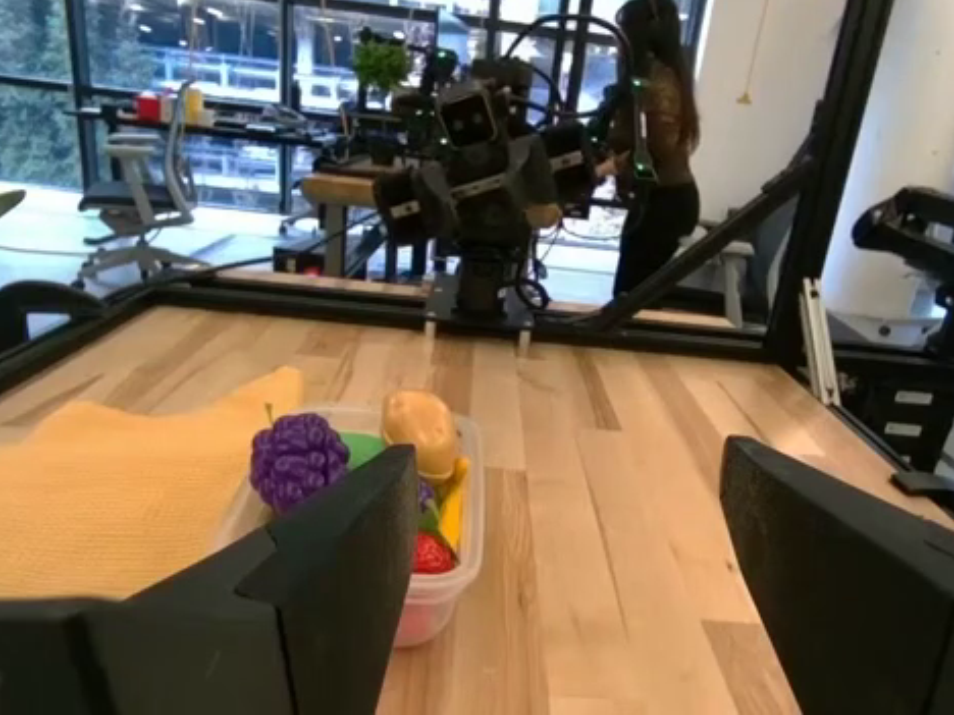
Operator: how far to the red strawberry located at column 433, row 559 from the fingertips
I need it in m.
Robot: It measures 0.209 m.
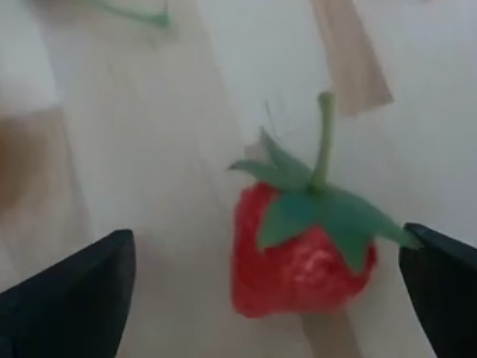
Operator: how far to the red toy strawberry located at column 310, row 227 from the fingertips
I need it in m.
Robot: It measures 0.024 m.
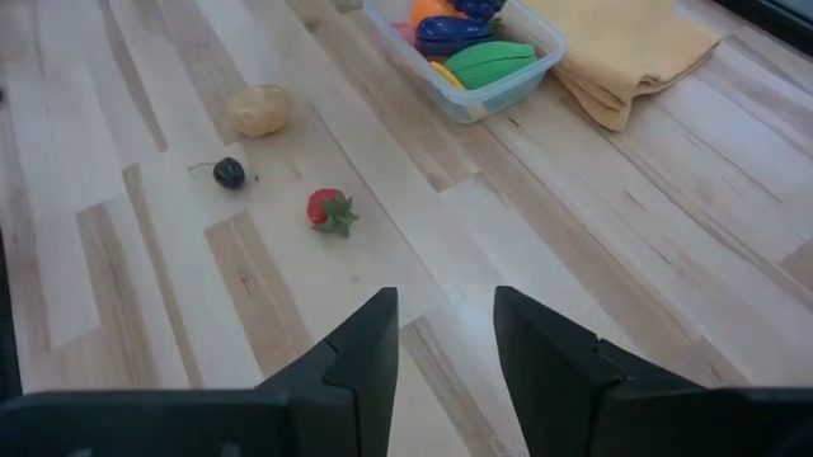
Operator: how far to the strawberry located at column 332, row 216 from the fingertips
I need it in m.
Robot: It measures 0.212 m.
